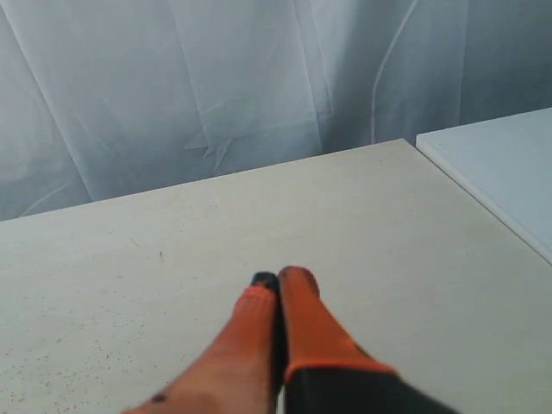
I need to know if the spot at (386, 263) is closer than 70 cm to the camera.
yes
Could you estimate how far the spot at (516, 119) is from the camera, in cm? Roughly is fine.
76 cm
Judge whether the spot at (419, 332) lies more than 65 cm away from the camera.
no
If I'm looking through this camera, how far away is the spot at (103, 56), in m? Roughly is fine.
0.73 m
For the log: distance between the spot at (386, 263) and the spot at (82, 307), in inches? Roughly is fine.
15 in
